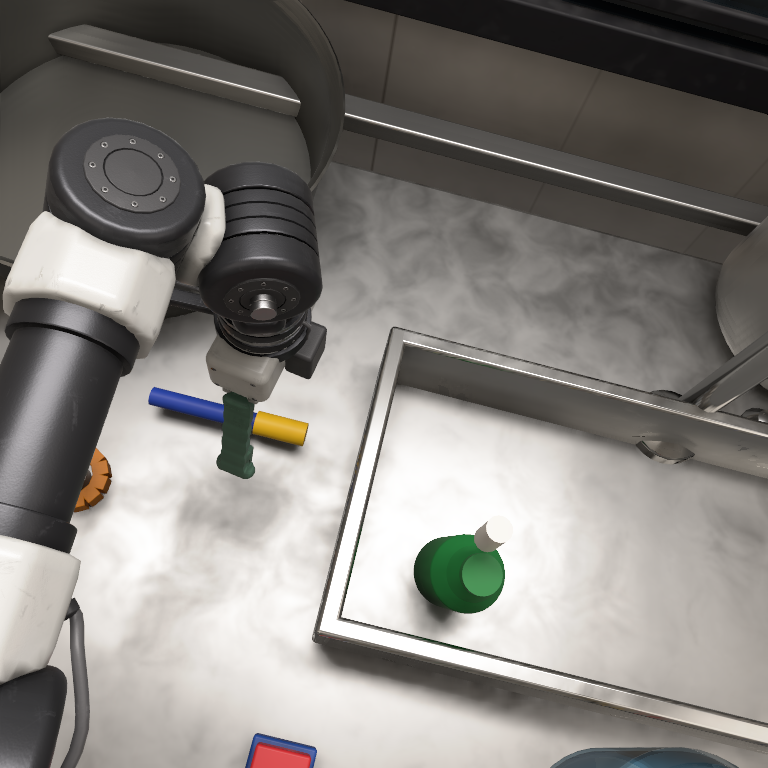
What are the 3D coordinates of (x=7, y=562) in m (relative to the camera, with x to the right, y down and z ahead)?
(-0.154, 0.073, 0.292)

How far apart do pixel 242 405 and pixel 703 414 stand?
500 millimetres

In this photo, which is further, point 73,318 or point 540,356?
point 540,356

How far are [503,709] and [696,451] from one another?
0.364 metres

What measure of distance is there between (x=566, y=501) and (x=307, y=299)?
491 millimetres

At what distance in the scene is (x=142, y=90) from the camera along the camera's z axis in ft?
3.135

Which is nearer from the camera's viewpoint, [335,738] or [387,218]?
[335,738]

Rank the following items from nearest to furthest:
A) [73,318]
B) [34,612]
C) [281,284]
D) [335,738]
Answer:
1. [34,612]
2. [73,318]
3. [281,284]
4. [335,738]

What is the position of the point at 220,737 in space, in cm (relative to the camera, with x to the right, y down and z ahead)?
(-15.4, 33.3, 67.3)

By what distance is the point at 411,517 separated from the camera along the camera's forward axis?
0.779 meters

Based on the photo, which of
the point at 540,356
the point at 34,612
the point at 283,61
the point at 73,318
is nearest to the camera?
the point at 34,612

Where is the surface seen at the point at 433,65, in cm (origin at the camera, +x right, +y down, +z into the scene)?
(7.4, -47.8, 107.0)

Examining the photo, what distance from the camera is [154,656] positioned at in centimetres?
69.3

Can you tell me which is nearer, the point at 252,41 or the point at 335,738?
the point at 335,738

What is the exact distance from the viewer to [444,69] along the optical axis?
1.072 metres

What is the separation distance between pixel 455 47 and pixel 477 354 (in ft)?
1.755

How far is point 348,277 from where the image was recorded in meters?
0.889

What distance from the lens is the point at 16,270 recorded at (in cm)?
34.3

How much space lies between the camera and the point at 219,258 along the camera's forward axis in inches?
15.52

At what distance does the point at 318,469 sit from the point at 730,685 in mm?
491

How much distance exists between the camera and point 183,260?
1.308 ft

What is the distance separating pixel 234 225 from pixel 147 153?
0.188 ft

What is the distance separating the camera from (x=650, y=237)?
4.277 feet
